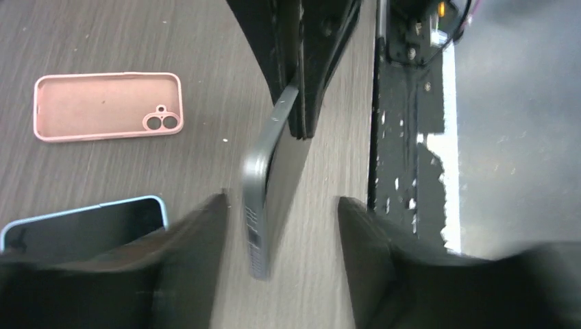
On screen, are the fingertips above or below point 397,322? In the photo, the fingertips are above point 397,322.
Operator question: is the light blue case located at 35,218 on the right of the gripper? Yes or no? no
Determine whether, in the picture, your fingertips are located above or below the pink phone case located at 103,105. The fingertips appear below the pink phone case located at 103,105 in the picture.
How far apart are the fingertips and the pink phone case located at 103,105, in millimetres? About 296 millimetres straight-line.
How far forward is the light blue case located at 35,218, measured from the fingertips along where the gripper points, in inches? Around 2.7 inches forward.
